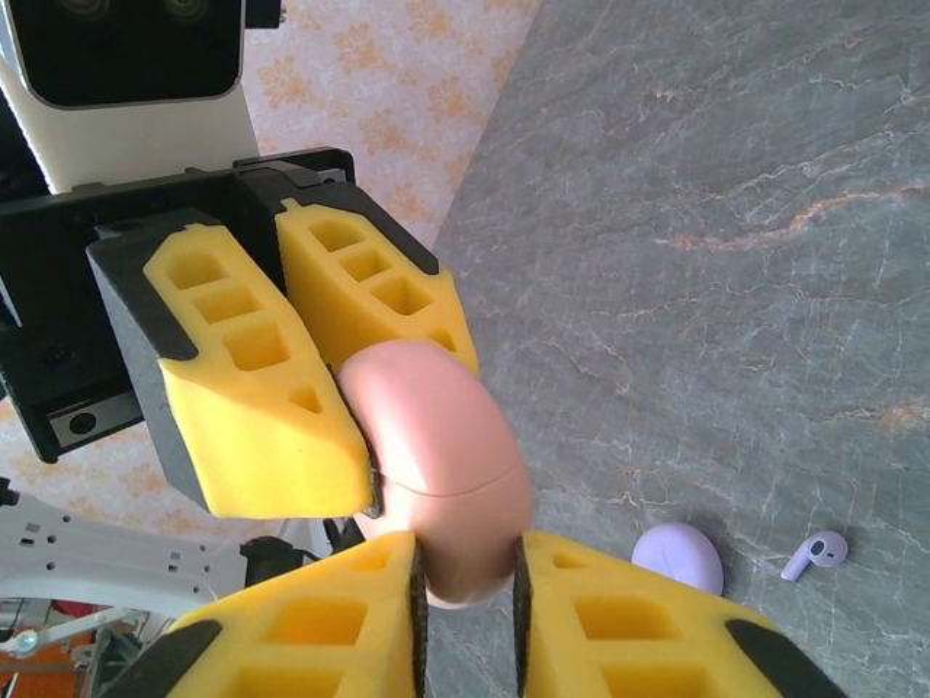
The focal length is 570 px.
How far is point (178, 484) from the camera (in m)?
0.114
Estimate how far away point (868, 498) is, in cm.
23.4
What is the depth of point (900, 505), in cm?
22.4
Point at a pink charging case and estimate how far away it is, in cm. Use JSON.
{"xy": [457, 487], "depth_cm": 8.5}
